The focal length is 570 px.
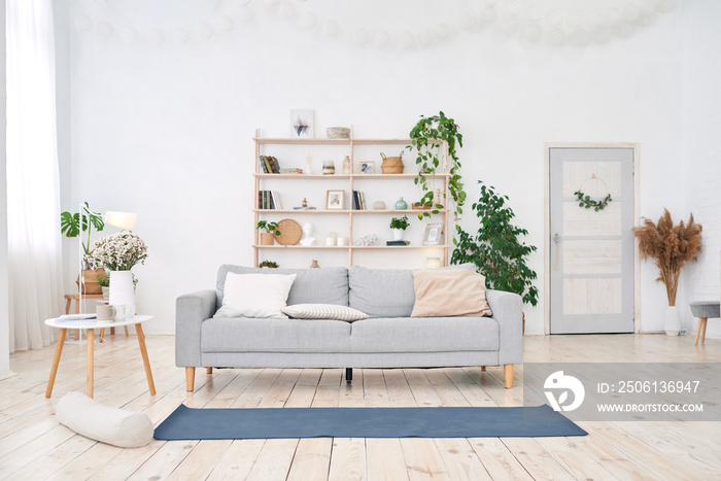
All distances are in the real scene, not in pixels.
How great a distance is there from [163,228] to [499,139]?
3793mm

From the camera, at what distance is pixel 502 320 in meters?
3.62

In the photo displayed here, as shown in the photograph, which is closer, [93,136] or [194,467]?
[194,467]

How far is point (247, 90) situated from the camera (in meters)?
6.25

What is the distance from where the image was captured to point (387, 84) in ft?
20.6

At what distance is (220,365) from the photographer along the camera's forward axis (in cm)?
355

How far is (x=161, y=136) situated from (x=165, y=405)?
3.82 meters

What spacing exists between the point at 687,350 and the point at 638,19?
357cm

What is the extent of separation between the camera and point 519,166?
20.7 ft

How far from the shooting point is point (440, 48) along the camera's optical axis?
6.30m

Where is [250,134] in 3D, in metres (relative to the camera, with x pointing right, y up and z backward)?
(-1.20, 1.16, -6.25)

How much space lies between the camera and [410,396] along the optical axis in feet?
11.4

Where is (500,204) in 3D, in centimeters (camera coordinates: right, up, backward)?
(146, 38, -600)

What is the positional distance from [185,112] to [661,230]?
17.4ft

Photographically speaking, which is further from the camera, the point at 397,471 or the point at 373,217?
the point at 373,217

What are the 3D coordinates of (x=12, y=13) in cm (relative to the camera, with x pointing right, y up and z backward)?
(-317, 206, -522)

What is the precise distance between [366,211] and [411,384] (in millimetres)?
2548

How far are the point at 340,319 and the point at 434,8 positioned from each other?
409 cm

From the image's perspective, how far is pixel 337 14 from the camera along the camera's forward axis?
6293 millimetres

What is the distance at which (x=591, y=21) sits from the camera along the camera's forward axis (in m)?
6.05

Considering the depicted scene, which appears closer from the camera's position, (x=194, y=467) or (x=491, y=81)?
(x=194, y=467)
